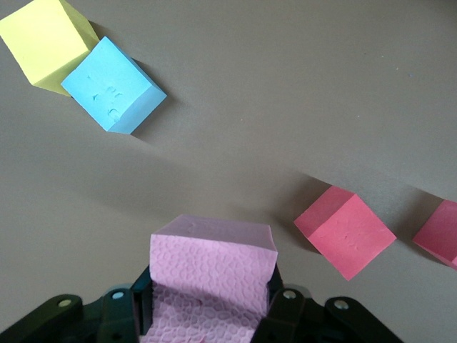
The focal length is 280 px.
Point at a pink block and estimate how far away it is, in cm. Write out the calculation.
Location: (340, 225)
Opposite edges: (317, 200), (372, 259)
Apparent size = sqrt((372 - 317)^2 + (259 - 200)^2) = 81 px
Actual size ≈ 7.9 cm
Distance from the camera = focal length * actual size / apparent size = 280 * 7.9 / 81 = 27.3 cm
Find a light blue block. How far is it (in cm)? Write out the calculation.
Location: (108, 83)
Opposite edges: (84, 60), (143, 119)
Apparent size = sqrt((143 - 84)^2 + (119 - 60)^2) = 83 px
Actual size ≈ 7.7 cm
Distance from the camera = focal length * actual size / apparent size = 280 * 7.7 / 83 = 26.0 cm
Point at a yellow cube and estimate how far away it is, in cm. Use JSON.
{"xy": [48, 36], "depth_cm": 24.5}
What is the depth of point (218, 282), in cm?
11.8
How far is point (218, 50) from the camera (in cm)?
30.1
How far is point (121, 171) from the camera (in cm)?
31.7
